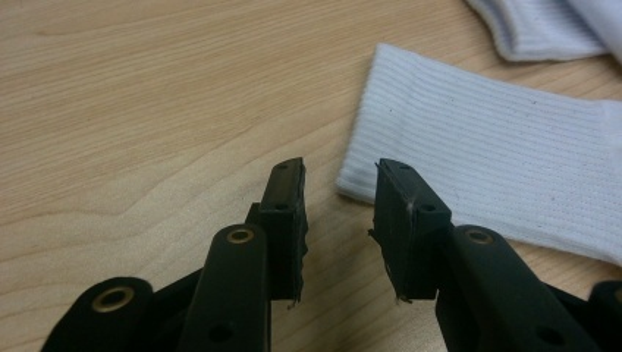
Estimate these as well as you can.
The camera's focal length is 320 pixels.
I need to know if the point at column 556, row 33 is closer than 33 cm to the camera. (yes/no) yes
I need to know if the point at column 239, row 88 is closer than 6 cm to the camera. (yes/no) no
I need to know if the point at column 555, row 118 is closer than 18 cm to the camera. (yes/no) yes
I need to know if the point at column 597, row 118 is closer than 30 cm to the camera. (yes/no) yes
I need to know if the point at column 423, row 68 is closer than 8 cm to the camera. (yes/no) no
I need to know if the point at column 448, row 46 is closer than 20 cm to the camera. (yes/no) yes
